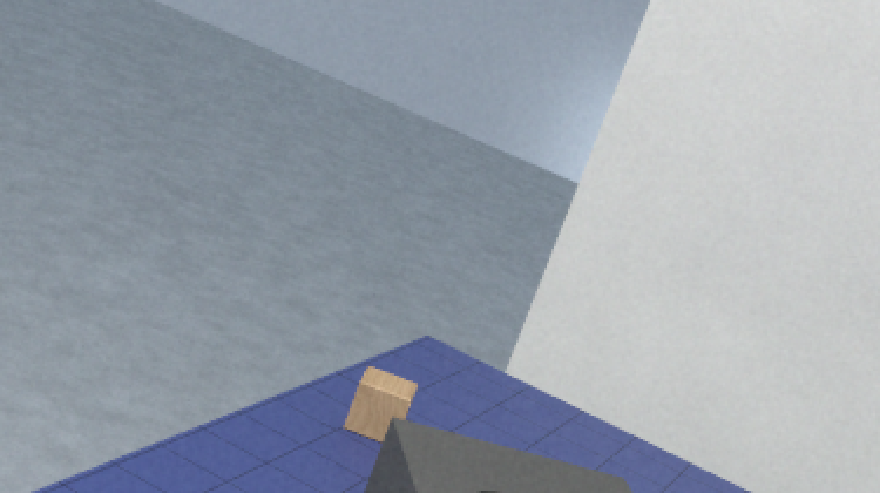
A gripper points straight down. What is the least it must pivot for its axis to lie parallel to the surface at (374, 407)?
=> Roughly 0 deg
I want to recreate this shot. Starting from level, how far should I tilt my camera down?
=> Roughly 14 deg
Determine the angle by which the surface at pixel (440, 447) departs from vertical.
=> Roughly 90 deg
